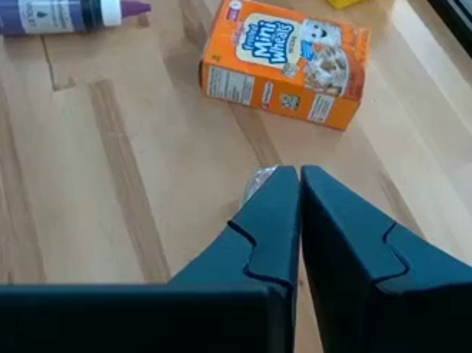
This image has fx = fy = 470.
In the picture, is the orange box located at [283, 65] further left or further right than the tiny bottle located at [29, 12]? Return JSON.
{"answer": "right"}
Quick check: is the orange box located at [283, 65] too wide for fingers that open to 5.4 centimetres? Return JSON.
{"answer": true}
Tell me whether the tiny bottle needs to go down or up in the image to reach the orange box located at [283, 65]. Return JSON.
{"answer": "down"}
